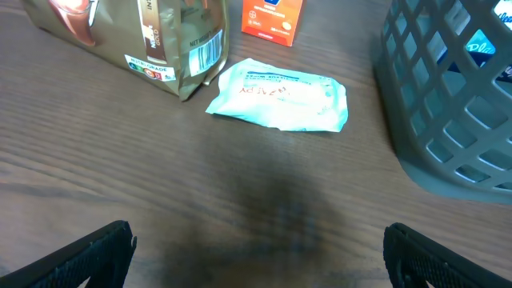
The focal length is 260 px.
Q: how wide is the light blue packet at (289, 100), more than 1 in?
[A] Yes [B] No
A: A
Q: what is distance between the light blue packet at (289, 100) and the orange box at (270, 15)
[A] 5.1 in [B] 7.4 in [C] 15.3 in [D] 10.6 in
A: A
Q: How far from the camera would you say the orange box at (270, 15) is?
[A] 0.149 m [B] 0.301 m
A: B
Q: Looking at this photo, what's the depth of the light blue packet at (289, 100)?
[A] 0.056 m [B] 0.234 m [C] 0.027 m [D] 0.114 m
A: B
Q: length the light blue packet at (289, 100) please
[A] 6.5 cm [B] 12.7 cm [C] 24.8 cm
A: B
